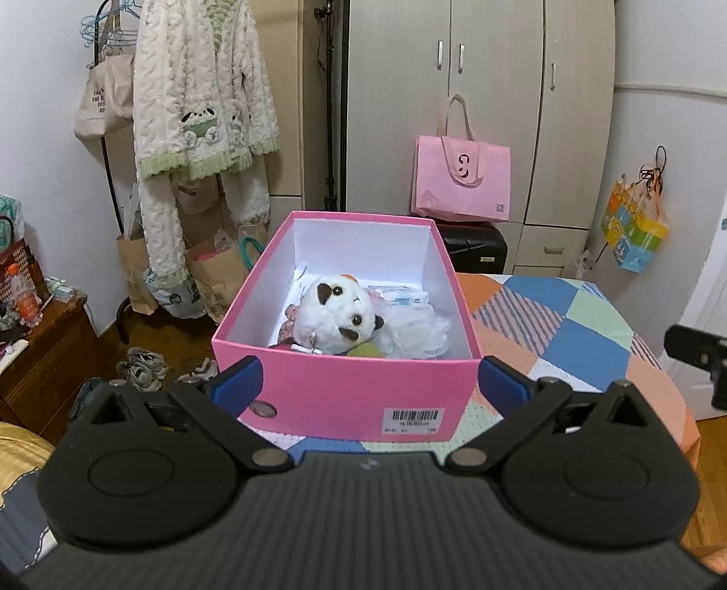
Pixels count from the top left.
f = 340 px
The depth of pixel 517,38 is 86.3 cm.
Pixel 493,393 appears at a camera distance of 11.3 cm.
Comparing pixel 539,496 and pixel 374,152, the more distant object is pixel 374,152.
